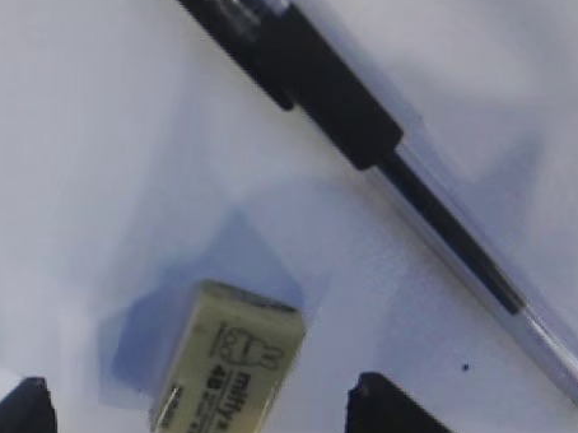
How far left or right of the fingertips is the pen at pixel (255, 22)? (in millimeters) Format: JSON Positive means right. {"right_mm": 10}
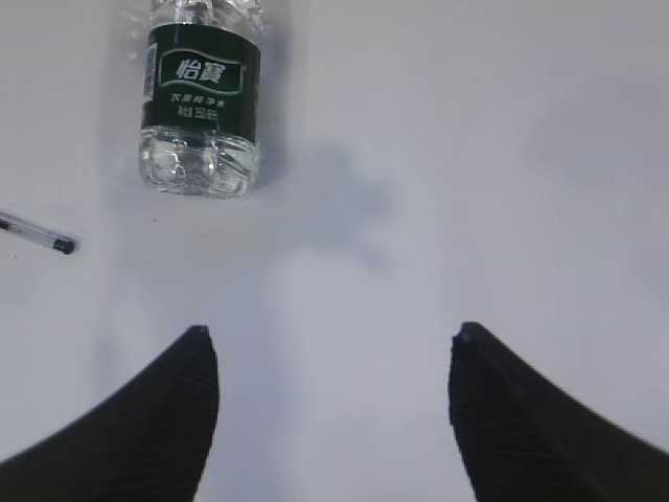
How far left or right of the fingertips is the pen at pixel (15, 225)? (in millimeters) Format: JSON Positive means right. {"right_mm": -190}
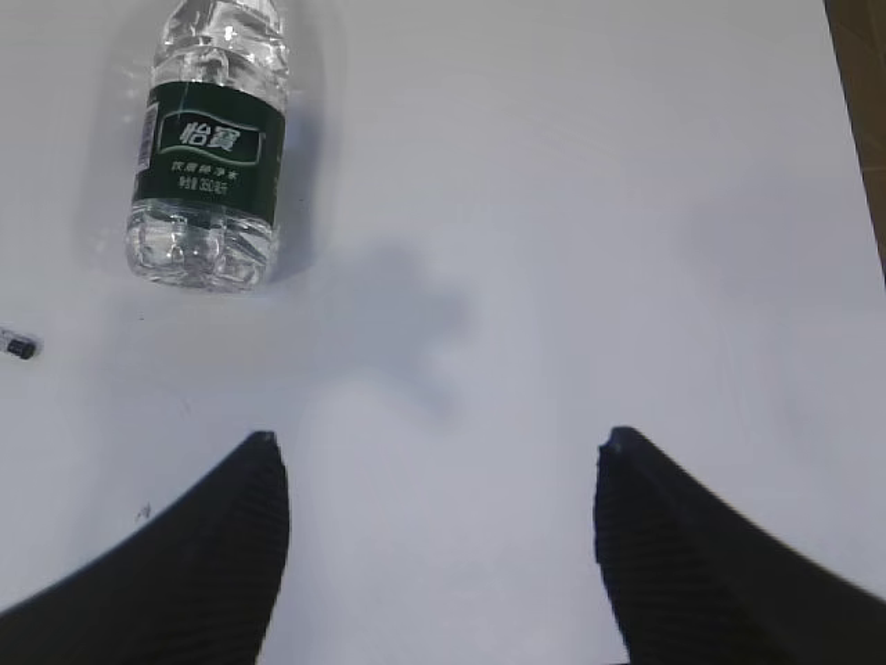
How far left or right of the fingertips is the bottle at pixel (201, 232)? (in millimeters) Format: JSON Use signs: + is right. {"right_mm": -99}
